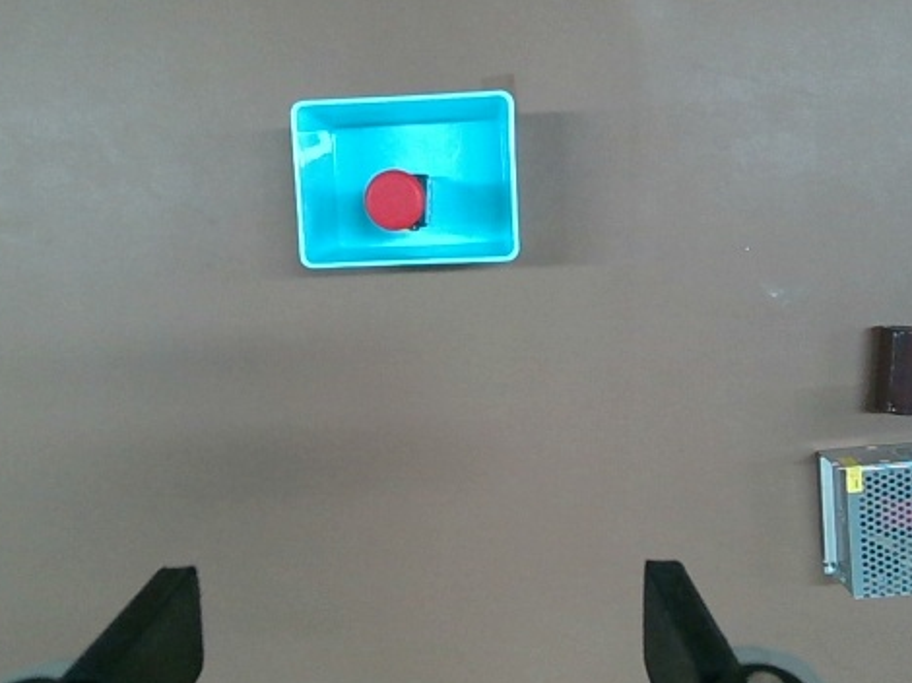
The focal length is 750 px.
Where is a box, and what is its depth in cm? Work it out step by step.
Pixel: (480, 185)
Opposite edges: (295, 185), (514, 176)
Size in the image = √((514 − 295)² + (185 − 176)²) = 219 px
Physical size ≈ 15.6 cm
Depth = focal length × physical size / size in the image = 750 × 15.6 / 219 = 53.4 cm
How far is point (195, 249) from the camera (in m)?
0.571
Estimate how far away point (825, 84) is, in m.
0.532
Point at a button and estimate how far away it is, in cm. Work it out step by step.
Pixel: (394, 200)
Opposite edges: (363, 200), (427, 200)
Size in the image = 427 − 363 = 64 px
Physical size ≈ 4.1 cm
Depth = focal length × physical size / size in the image = 750 × 4.1 / 64 = 48.0 cm
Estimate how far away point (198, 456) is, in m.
0.591
